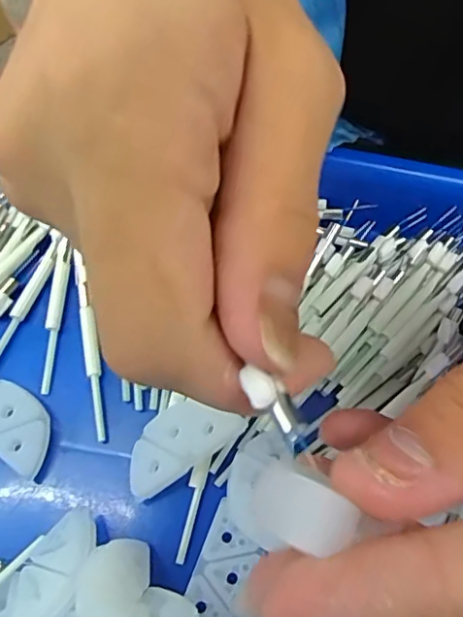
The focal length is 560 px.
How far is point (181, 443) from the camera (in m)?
0.171
